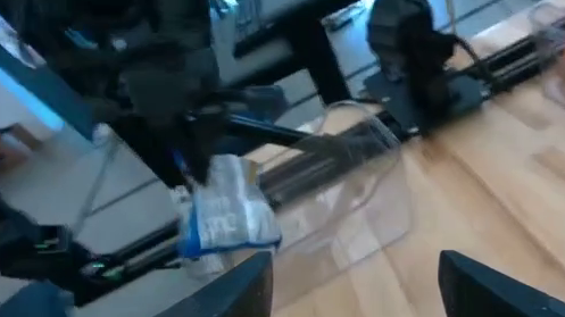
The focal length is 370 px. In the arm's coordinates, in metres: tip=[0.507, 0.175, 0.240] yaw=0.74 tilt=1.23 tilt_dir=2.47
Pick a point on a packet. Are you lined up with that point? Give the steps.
Packet: pixel (226, 222)
Where the gripper would land if it went straight down: below the picture
Error right in the picture ≈ -0.188 m
Error up in the picture ≈ 0.209 m
Picture right, in the arm's axes = (cos(yaw), sin(yaw)) = (cos(0.74), sin(0.74)) = (0.738, 0.674)
Picture up, in the arm's axes = (-sin(yaw), cos(yaw)) = (-0.674, 0.738)
Move = error right × picture right + error up × picture up = -0.188 × (0.738, 0.674) + 0.209 × (-0.674, 0.738) = (-0.280, 0.028) m
Goal = tip + move = (0.507, 0.175) + (-0.280, 0.028) = (0.227, 0.203) m
Distance to move = √((-0.280)² + 0.028²) = 0.281 m
Lined up (within 0.02 m)? 0.281 ≥ 0.02, so no
